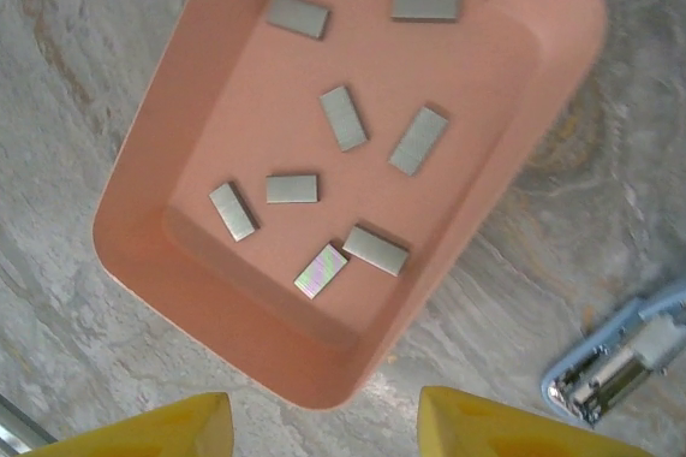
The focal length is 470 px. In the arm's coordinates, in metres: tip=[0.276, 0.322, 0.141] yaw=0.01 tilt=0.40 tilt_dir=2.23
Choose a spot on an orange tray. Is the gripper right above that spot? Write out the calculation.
Orange tray: at (231, 107)
Where the gripper would land: (391, 279)
Gap right in the image ≈ -0.073 m
Gap up in the image ≈ 0.080 m
Image right, in the arm's axes = (cos(yaw), sin(yaw)) = (cos(0.01), sin(0.01)) = (1.000, 0.010)
Image up, in the arm's axes = (-sin(yaw), cos(yaw)) = (-0.010, 1.000)
Move = gap right × image right + gap up × image up = -0.073 × (1.000, 0.010) + 0.080 × (-0.010, 1.000) = (-0.074, 0.079) m
Target = tip + move = (0.276, 0.322) + (-0.074, 0.079) = (0.202, 0.401) m
Length of the move = √((-0.074)² + 0.079²) = 0.108 m
Lined up (within 0.02 m)? 0.108 ≥ 0.02, so no
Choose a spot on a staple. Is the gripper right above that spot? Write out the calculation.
Staple: at (226, 197)
Where the gripper would land: (391, 279)
Gap right in the image ≈ -0.077 m
Gap up in the image ≈ 0.038 m
Image right, in the arm's axes = (cos(yaw), sin(yaw)) = (cos(0.01), sin(0.01)) = (1.000, 0.010)
Image up, in the arm's axes = (-sin(yaw), cos(yaw)) = (-0.010, 1.000)
Move = gap right × image right + gap up × image up = -0.077 × (1.000, 0.010) + 0.038 × (-0.010, 1.000) = (-0.077, 0.037) m
Target = tip + move = (0.276, 0.322) + (-0.077, 0.037) = (0.199, 0.359) m
Length of the move = √((-0.077)² + 0.037²) = 0.085 m
Lined up (within 0.02 m)? 0.085 ≥ 0.02, so no
